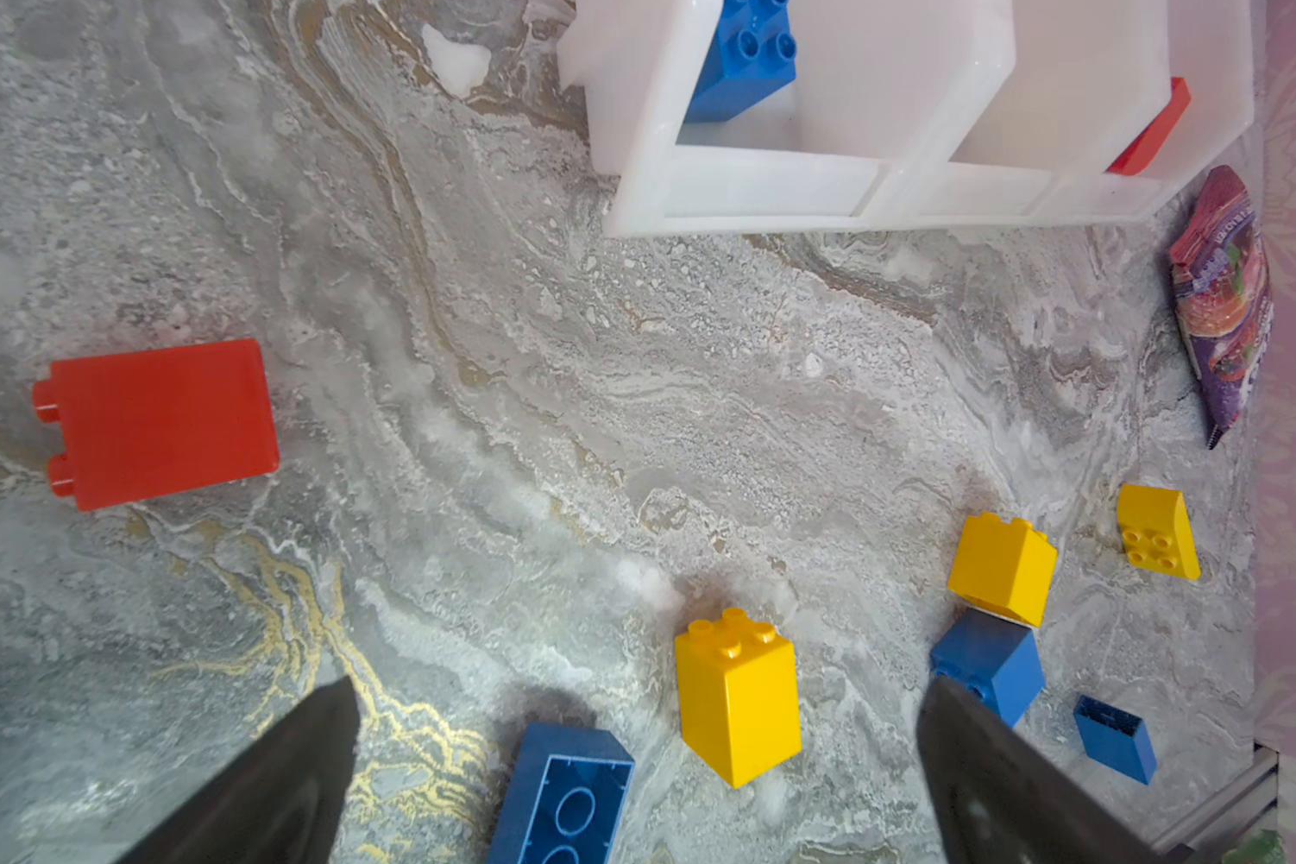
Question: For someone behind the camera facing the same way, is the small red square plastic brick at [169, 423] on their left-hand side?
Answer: Yes.

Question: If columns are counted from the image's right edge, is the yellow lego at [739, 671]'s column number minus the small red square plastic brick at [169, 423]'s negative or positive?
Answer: Negative.

